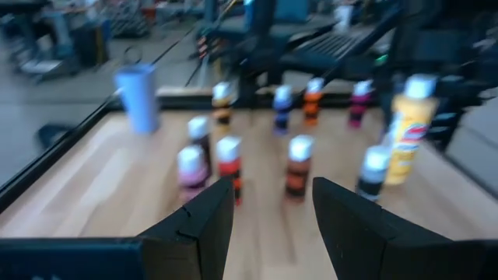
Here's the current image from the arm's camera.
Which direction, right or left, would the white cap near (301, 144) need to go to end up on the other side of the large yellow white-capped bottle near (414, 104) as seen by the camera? Right
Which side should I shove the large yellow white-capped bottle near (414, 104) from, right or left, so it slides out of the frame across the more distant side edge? Right
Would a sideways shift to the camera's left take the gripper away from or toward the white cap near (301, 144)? Away from
